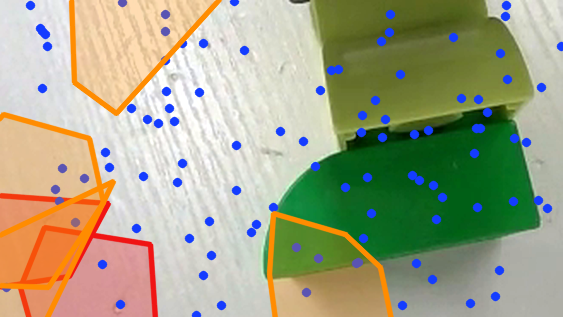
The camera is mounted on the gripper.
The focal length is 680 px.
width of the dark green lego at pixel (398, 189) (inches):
0.8
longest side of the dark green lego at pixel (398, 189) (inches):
1.8
